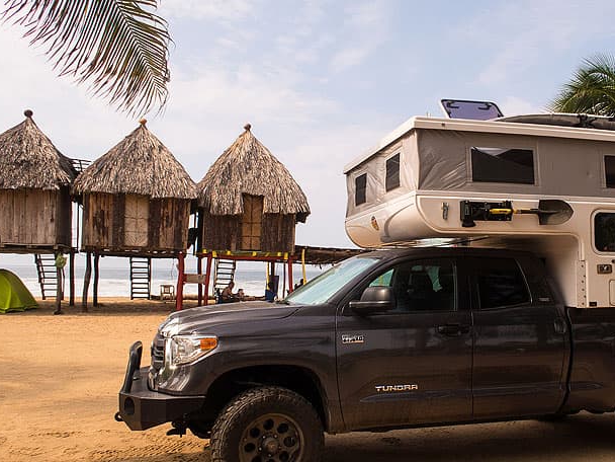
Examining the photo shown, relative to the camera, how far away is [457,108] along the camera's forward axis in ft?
24.0

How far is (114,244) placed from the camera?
23.2 meters

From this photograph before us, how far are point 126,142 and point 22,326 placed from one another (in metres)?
8.11

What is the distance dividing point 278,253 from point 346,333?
65.3 feet

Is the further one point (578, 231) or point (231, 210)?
point (231, 210)

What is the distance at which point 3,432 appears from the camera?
21.8ft

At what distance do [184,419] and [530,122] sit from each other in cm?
438

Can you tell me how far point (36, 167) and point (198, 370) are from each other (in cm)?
1943

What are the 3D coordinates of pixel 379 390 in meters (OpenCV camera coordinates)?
(0.58, 1.28, 5.20)

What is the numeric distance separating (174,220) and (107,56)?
1858cm

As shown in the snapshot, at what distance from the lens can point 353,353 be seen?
16.9 ft

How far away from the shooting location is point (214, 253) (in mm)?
24903

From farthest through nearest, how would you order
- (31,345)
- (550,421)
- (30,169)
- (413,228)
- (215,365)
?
(30,169)
(31,345)
(550,421)
(413,228)
(215,365)

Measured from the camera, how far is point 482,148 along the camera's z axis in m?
5.89

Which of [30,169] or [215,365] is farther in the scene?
[30,169]

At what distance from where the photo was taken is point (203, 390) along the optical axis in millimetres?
4866

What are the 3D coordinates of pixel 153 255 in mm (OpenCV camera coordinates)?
(-6189, 996, 26362)

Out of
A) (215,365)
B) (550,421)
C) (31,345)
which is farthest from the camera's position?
(31,345)

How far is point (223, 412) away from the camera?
4979 millimetres

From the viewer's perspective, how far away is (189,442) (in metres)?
6.42

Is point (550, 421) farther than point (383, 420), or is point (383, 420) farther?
point (550, 421)

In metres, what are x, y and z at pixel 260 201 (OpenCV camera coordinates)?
(-1.79, -1.14, 24.90)

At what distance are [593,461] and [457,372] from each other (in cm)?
167
